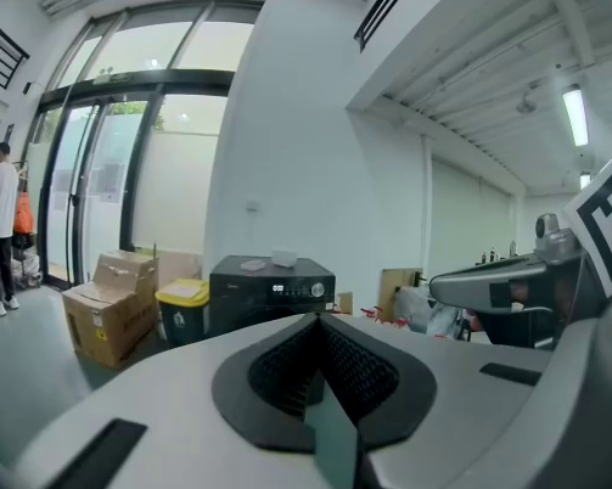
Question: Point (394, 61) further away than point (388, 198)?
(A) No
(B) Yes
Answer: (A)

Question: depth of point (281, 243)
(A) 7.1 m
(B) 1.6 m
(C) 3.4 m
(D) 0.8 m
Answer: (B)

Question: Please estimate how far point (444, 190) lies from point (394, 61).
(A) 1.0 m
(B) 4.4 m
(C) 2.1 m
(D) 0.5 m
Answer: (C)

